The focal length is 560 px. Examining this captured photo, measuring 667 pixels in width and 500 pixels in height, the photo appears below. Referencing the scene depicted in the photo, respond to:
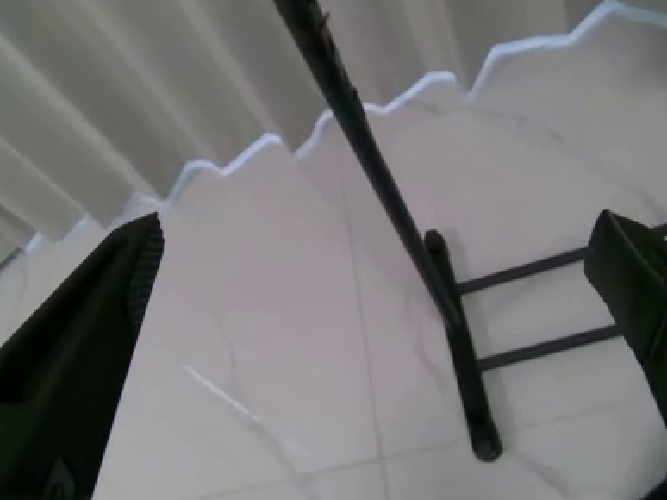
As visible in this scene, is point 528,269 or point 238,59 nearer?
point 528,269

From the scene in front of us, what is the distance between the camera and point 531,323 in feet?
2.928

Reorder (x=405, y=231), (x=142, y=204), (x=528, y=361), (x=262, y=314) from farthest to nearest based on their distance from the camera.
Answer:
(x=142, y=204) → (x=262, y=314) → (x=528, y=361) → (x=405, y=231)

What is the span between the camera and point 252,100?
1255 millimetres

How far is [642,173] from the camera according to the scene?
97.6 cm

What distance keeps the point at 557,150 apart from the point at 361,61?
0.463 m

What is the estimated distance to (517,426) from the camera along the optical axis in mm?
819

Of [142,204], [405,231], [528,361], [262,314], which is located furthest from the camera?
[142,204]

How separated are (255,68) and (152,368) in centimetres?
67.0

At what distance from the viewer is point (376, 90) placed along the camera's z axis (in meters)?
1.294

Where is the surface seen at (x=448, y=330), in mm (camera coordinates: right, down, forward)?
(185, 128, 898)

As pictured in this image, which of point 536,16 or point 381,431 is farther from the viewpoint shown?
point 536,16

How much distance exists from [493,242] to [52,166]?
1.036 metres

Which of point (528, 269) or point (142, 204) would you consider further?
point (142, 204)

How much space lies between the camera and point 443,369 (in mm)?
910

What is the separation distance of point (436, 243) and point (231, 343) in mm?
442

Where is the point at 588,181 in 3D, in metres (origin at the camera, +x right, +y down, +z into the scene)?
(0.458, -0.122, 1.006)

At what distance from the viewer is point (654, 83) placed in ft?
3.523

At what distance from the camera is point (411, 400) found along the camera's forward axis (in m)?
0.903

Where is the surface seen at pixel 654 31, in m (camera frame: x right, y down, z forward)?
(0.658, -0.448, 1.143)

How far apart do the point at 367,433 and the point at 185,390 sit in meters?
0.388

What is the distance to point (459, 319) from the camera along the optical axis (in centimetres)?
88.0

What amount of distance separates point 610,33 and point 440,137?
420mm
